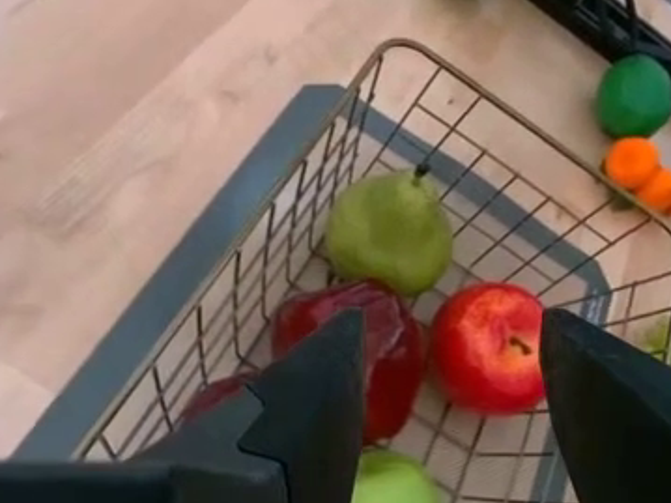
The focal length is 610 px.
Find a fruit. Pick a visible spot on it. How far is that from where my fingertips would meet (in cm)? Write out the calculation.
Where the fingertips would meet: at (453, 335), depth ≈ 11.0 cm
Fruit: at (486, 328), depth ≈ 34.3 cm
Ahead = object depth - fingertip depth = 34.3 - 11.0 = 23.3 cm
Right of the fingertips ≈ 4.1 cm
Down from the fingertips ≈ 3.7 cm
Straight-line distance = sqrt(ahead^2 + right^2 + down^2) = sqrt(23.3^2 + 4.1^2 + 3.7^2) = 23.9 cm
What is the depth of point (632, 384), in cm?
7.3
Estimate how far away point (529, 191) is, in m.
0.504
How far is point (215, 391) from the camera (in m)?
0.276
